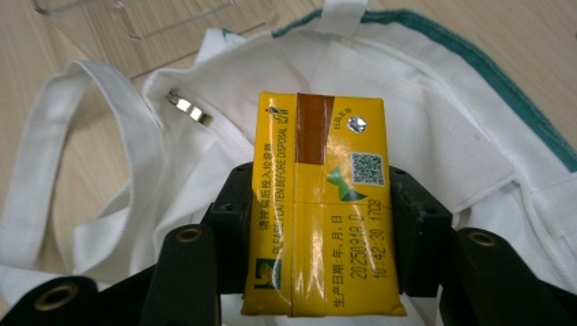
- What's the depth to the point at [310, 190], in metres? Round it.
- Around 0.09 metres.
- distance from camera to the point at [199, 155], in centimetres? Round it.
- About 20 centimetres from the camera.
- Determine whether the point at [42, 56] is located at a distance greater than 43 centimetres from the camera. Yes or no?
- No.
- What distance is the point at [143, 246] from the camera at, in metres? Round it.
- Looks like 0.17 metres.
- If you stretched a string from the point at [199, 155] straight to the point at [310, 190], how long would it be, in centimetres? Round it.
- It's about 14 centimetres.
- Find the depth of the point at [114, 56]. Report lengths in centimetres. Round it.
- I'd estimate 25 centimetres.
